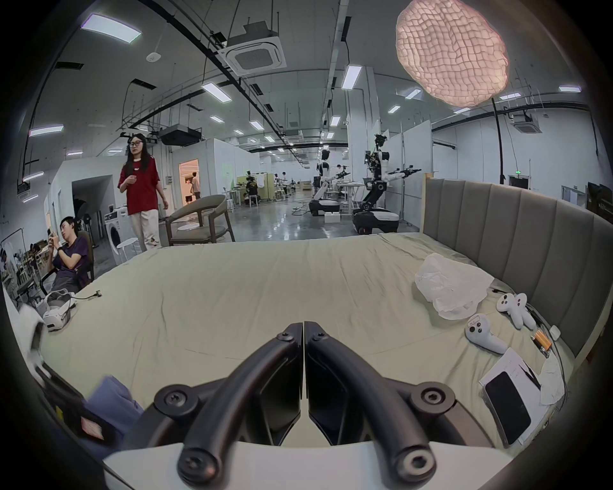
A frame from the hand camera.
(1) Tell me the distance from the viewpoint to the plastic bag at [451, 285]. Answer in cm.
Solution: In this image, the depth of the plastic bag at [451, 285] is roughly 39 centimeters.
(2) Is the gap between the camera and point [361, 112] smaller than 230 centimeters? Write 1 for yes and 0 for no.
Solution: 0
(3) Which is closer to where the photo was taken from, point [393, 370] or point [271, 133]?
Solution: In the comparison between point [393, 370] and point [271, 133], the closer to the camera is point [393, 370].
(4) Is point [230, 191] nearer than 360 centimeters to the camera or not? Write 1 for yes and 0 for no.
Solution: 0
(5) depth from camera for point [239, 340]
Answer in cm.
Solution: From the viewpoint of this photo, point [239, 340] is 36 centimeters away.
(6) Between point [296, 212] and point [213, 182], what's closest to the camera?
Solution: Looking at point [296, 212] and point [213, 182], what sits nearer the lens is point [296, 212].
